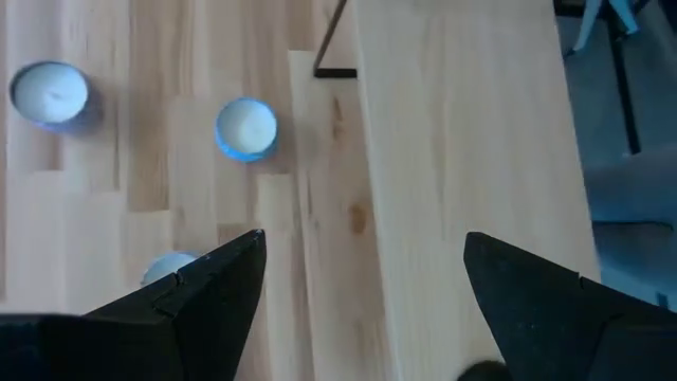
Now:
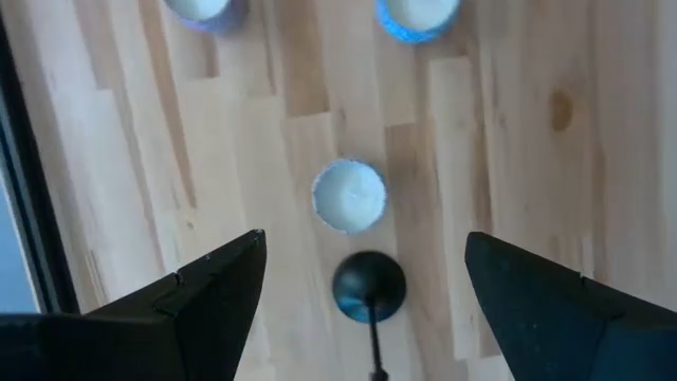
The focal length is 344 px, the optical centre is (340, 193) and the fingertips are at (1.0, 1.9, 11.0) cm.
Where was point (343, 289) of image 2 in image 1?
out of view
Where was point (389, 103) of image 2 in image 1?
[223, 206]
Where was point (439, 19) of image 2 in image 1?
[264, 145]
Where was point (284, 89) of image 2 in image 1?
[127, 187]
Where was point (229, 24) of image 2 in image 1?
[80, 128]
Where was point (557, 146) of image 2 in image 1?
[357, 245]
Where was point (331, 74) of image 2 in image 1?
[174, 179]
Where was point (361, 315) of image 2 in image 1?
out of view
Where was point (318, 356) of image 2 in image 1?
out of view
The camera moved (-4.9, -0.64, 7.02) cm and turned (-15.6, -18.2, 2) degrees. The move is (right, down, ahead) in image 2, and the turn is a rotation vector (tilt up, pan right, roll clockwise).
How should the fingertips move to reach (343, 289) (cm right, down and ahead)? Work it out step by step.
In image 1: out of view, so can't triangulate
Depth ≈ 31.1 cm
Right of the camera = (x - centre x) * depth / focal length = (343 - 340) * 31.1 / 344 = 0.3 cm
Down from the camera = (y - centre y) * depth / focal length = (289 - 193) * 31.1 / 344 = 8.7 cm
Offset = (right, down, depth) - fingertips = (0.3, 8.7, 31.1) - (1.0, 1.9, 11.0) = (-0.7, 6.8, 20.1) cm
If I closed now, would that point be between the fingertips? no
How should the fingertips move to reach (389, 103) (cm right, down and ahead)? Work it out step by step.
In image 1: (223, 206)
Lens distortion: small
Corrected for the turn = (223, 206) rotated by (15.6, 18.2, -2) degrees = (335, 114)
Disparity in x = 335 - 389 = -54 px
Pixels from centre = 335 - 340 = -5 px
Depth = (focal length * move right - pixels from centre * move ahead) / disparity = (344 * (-4.9) - (-5) * 7.02) / (-54) = (-1685.6 - (-35.1)) / (-54) = -1650.5 / (-54) = 30.6 cm
Right of the camera = (x - centre x) * depth / focal length = (389 - 340) * 30.6 / 344 = 4.4 cm
Down from the camera = (y - centre y) * depth / focal length = (103 - 193) * 30.6 / 344 = -8.0 cm
Offset = (right, down, depth) - fingertips = (4.4, -8.0, 30.6) - (1.0, 1.9, 11.0) = (3.4, -9.9, 19.6) cm
If I closed now, would that point be between the fingertips? no
